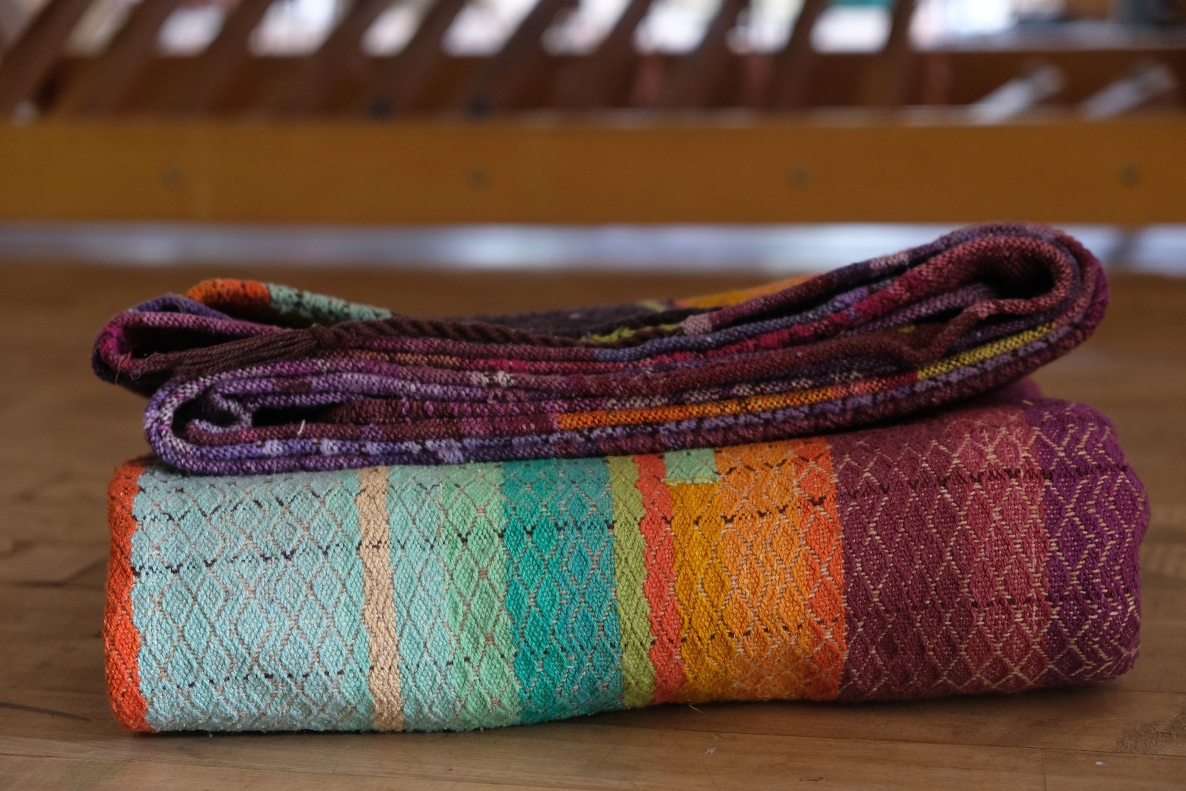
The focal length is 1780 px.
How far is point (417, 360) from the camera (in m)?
0.573
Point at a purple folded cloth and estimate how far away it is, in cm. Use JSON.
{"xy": [599, 360], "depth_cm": 58.3}
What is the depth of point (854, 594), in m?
0.545
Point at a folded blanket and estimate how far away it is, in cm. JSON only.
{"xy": [631, 576], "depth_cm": 54.5}
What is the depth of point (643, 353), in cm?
58.3
